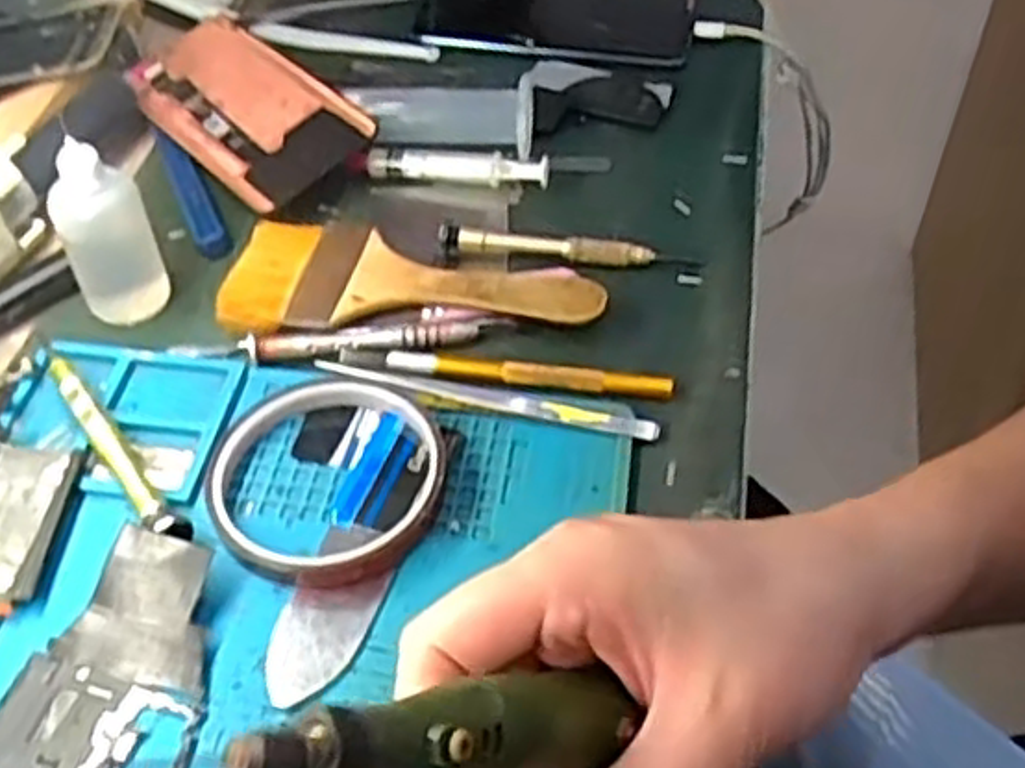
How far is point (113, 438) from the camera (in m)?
0.415
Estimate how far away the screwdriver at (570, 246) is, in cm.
49.4
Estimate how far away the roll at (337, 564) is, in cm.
41.0
